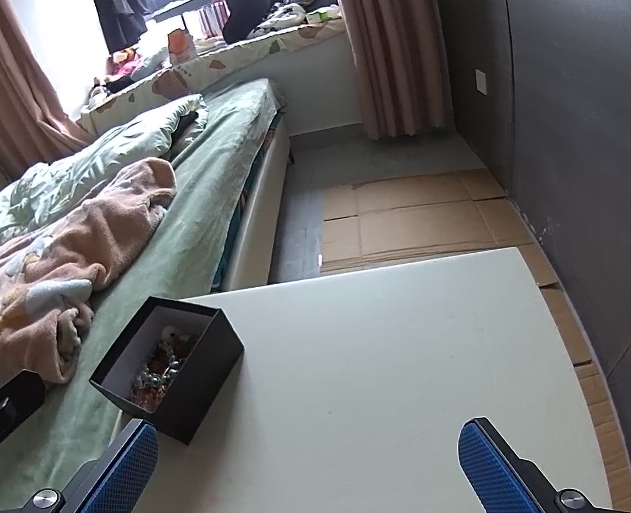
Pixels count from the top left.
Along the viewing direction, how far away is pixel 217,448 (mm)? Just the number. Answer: 264
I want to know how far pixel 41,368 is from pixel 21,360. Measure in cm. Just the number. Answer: 3.3
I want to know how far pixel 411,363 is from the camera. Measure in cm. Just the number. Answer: 28.7
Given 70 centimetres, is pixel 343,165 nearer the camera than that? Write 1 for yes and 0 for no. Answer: 0
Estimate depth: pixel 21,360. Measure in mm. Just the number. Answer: 335
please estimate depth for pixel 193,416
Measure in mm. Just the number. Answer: 280
